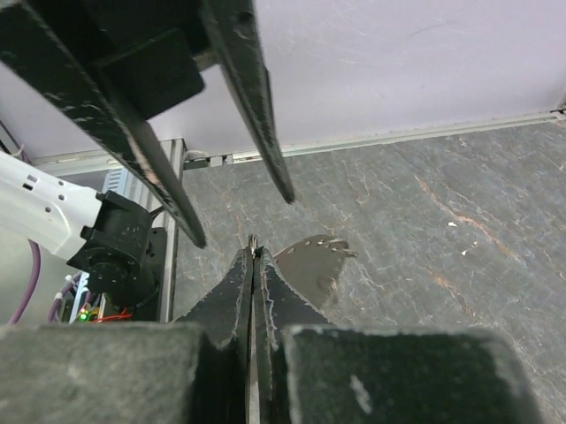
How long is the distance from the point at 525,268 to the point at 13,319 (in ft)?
2.102

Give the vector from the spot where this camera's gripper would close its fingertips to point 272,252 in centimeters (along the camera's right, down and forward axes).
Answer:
(-0.3, 3.7, 36.8)

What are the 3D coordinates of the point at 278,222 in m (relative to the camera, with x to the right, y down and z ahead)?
(-0.008, 0.015, 0.553)

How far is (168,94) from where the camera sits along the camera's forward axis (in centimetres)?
18.9

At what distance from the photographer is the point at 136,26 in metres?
0.150

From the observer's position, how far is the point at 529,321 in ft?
1.443

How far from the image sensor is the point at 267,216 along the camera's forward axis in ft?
1.839

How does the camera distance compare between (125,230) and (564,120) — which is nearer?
(125,230)

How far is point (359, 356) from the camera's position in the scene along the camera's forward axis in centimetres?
3.3

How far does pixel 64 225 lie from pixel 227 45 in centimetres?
28.7

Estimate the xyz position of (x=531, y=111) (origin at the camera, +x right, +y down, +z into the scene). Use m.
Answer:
(0.465, -0.189, 0.747)

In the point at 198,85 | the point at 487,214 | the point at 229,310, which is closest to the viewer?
the point at 229,310

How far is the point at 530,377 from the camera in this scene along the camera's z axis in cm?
40.2

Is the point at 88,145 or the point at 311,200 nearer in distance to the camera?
the point at 311,200

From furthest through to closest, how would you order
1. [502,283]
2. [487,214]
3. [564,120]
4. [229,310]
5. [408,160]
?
[564,120] > [408,160] > [487,214] > [502,283] > [229,310]

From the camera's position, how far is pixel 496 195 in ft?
1.853

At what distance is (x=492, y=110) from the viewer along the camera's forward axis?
73.1 centimetres

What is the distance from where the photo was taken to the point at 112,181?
62.2cm

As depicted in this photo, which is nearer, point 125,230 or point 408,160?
point 125,230

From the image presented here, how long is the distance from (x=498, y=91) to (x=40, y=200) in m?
0.736

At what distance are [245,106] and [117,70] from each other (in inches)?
2.29

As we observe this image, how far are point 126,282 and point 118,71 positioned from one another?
0.300 m

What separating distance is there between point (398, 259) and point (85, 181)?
0.515 m

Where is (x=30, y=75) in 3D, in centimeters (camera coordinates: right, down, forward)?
(-8.6, -4.7, 12.4)

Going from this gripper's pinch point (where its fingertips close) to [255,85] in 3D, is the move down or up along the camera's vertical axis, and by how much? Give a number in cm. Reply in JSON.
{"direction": "up", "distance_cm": 6.9}

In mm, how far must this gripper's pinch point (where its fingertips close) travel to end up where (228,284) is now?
46

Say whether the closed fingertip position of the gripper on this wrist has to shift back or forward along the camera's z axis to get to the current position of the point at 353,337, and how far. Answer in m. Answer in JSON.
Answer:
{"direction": "back", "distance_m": 0.115}
